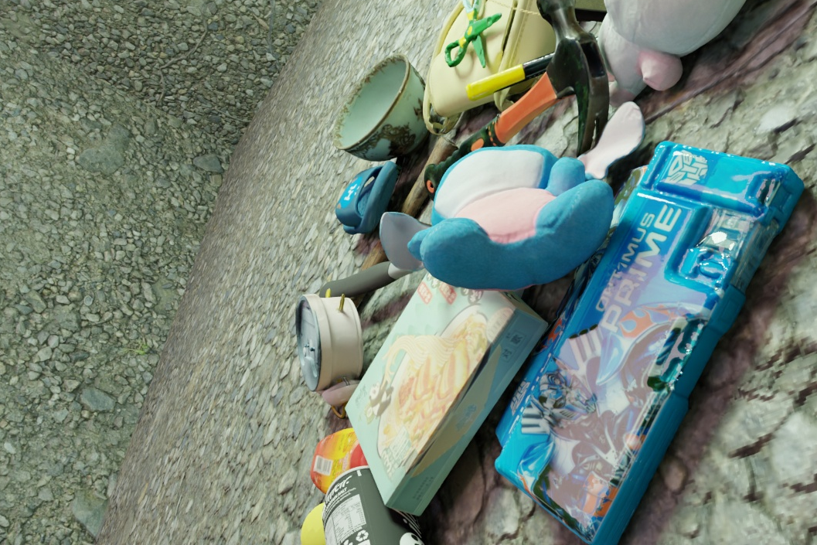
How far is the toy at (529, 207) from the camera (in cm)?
52.9
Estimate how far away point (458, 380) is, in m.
0.590
